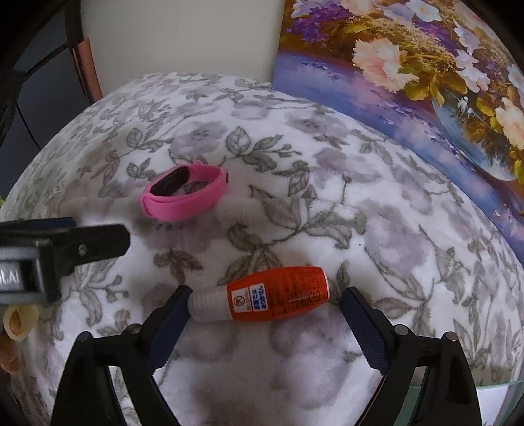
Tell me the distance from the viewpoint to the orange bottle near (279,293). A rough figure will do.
The orange bottle near (279,293) sits about 0.10 metres away.
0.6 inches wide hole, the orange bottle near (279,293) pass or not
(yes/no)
no
